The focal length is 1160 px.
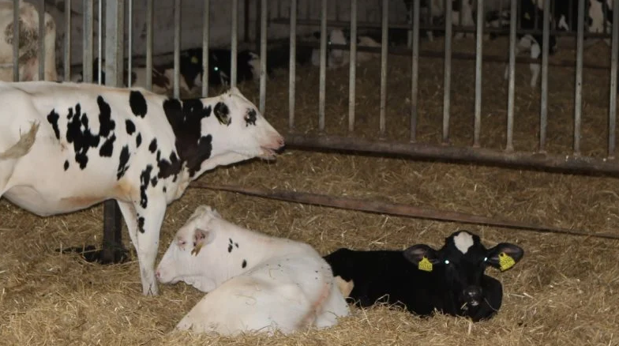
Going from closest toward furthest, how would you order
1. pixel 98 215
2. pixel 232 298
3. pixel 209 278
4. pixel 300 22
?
pixel 232 298, pixel 209 278, pixel 98 215, pixel 300 22

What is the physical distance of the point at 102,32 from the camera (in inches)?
297

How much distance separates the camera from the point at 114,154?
633 centimetres

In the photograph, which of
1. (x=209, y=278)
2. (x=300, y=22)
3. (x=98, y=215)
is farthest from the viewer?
(x=300, y=22)

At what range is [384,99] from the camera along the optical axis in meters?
6.79

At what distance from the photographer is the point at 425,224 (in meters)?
7.61

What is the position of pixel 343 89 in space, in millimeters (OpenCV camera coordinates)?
(347, -864, 12023)

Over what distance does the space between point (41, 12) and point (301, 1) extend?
9.48 meters

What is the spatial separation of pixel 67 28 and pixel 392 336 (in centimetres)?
305

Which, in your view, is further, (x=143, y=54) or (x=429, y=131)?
(x=143, y=54)

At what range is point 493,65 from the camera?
1422cm

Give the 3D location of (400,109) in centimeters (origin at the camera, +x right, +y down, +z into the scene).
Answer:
(88, -62, 1123)

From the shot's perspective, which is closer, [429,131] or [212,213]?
[212,213]

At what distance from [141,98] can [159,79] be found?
5549mm

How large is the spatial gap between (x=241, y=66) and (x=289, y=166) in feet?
16.2

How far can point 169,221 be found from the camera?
7.62 metres

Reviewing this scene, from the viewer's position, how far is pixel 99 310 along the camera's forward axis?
5494 mm

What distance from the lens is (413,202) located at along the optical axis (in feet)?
26.1

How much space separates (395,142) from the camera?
6.74 m

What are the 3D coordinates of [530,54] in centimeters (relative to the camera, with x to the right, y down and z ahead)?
(271, -145, 1427)

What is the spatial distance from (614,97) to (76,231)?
3479 millimetres

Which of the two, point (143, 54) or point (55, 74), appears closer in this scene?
point (55, 74)

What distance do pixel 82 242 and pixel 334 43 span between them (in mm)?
7114
